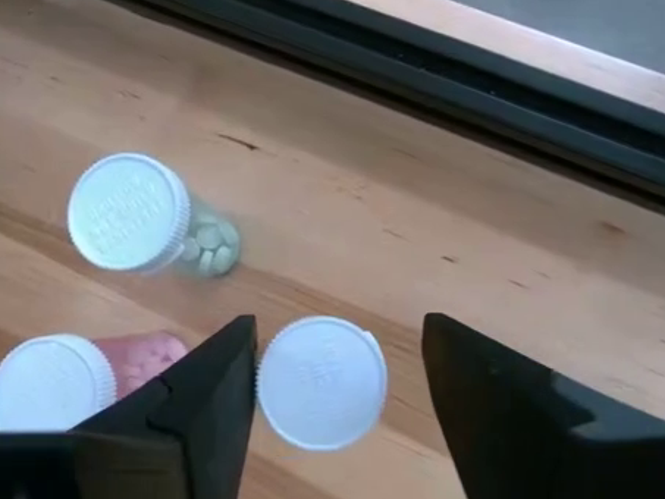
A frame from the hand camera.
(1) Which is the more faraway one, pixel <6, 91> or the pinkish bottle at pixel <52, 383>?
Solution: Pixel <6, 91>
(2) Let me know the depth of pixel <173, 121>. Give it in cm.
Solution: 16.6cm
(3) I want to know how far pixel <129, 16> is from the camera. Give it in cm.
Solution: 17.1cm
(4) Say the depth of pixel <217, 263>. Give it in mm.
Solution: 151mm
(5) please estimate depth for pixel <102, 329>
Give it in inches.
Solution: 6.2in
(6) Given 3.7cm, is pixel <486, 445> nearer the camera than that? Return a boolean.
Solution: False
